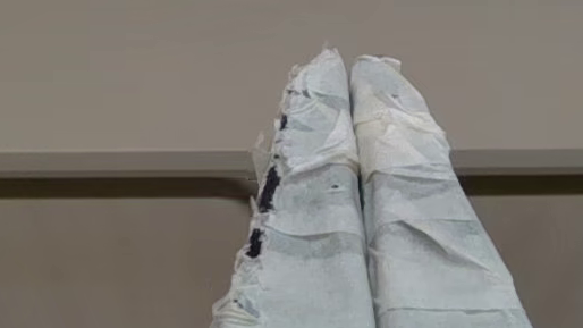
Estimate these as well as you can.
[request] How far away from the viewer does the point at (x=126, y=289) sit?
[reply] 18.1 inches
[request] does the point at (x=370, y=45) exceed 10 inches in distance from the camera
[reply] Yes
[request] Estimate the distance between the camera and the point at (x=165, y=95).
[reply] 16.1 inches
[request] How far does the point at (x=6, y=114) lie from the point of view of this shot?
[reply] 15.6 inches
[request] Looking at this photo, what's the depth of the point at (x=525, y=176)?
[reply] 16.1 inches
